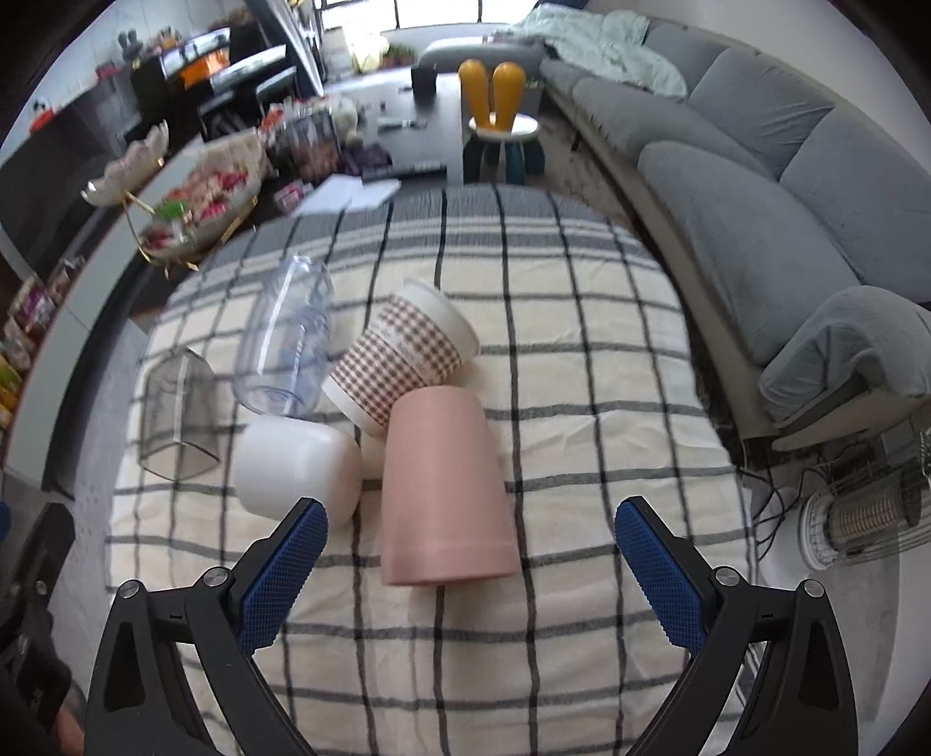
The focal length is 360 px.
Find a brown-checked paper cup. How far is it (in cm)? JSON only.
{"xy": [401, 355], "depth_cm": 20.8}
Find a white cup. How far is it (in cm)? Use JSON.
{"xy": [297, 470], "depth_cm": 17.5}
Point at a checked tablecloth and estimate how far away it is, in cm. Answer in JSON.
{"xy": [582, 407], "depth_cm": 25.0}
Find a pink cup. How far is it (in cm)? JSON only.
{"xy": [441, 489], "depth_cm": 16.5}
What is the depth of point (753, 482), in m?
0.647
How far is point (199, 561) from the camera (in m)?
0.199
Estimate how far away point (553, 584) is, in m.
0.198
